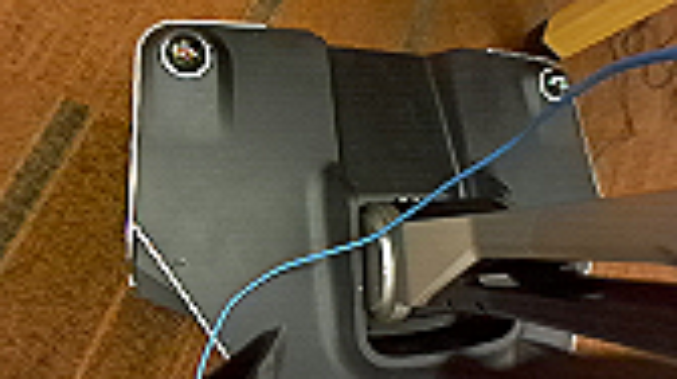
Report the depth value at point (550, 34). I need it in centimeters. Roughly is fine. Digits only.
86
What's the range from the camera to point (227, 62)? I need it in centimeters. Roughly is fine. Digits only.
43
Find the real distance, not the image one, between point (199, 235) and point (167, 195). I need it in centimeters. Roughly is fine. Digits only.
5
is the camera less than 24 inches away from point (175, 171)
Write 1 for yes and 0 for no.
1
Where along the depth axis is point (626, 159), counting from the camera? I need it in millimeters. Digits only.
1026
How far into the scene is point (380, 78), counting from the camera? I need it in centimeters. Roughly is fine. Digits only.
53
